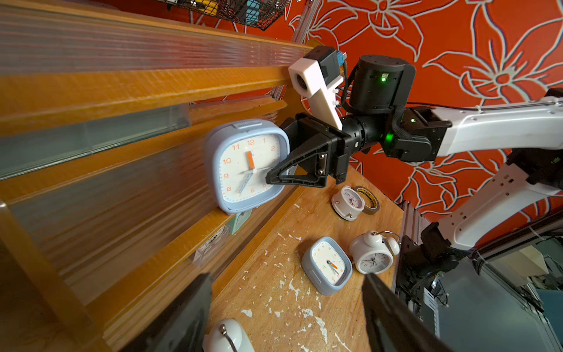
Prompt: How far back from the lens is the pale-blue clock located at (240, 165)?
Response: Estimated at 0.220 m.

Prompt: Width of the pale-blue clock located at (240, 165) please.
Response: Close to 0.096 m.

